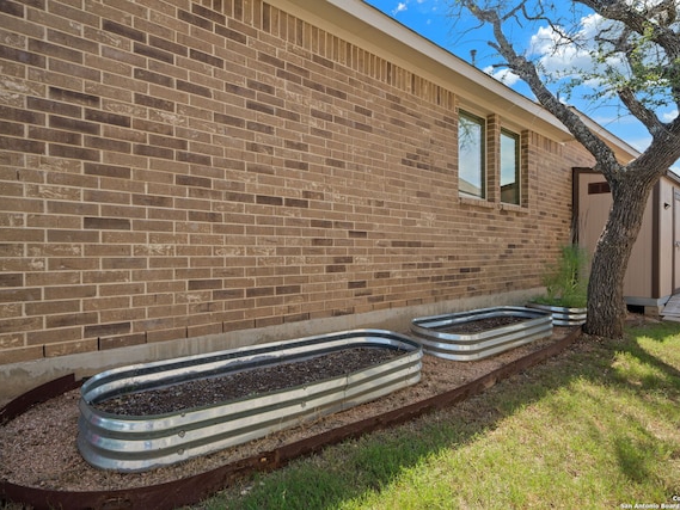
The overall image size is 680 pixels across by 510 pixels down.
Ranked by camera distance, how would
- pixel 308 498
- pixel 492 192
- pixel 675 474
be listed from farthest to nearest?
pixel 492 192 > pixel 675 474 > pixel 308 498

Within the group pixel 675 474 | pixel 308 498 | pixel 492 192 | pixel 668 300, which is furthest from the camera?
pixel 668 300

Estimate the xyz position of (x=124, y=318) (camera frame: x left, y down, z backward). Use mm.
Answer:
(1612, 475, -2958)

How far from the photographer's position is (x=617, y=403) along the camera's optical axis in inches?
132

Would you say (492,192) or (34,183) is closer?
(34,183)

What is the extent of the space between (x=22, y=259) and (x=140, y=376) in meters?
1.06

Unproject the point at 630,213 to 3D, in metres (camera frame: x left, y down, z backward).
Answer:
(-4.07, -0.59, -5.52)

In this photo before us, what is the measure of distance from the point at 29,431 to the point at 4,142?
1.75 m

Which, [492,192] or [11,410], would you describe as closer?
[11,410]

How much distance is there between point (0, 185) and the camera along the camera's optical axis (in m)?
2.46

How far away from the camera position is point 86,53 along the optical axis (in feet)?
9.04

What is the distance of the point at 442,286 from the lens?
570cm

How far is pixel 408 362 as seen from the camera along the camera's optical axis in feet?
10.3

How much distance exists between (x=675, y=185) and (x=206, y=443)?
462 inches

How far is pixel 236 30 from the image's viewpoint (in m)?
3.52

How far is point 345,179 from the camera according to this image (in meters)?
4.45

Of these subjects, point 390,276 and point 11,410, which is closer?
point 11,410

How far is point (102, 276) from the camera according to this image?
2.84 metres

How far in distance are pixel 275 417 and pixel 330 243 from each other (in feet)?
7.54

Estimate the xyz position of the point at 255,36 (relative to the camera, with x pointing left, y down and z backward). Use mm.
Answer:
(786, -2027, -3657)

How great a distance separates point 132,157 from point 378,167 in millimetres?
2774

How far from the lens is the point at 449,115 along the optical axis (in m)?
5.93

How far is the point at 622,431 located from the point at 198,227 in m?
3.58
